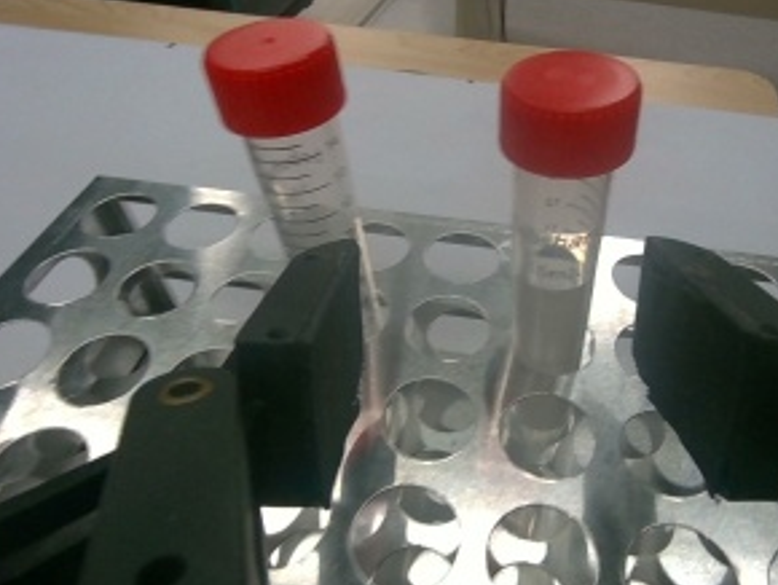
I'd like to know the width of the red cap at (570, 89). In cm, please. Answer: 2.0 centimeters.
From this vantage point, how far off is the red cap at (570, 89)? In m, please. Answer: 0.084 meters.
